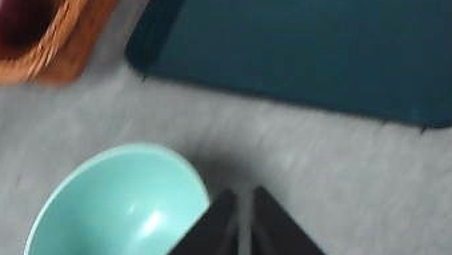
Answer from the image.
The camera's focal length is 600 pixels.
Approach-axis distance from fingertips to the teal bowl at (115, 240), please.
21.4 centimeters.
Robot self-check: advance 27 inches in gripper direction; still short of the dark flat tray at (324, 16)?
No.
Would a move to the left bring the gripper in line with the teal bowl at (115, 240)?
Yes.
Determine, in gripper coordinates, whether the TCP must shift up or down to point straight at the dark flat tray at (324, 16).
Down.
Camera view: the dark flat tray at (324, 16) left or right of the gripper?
Right.
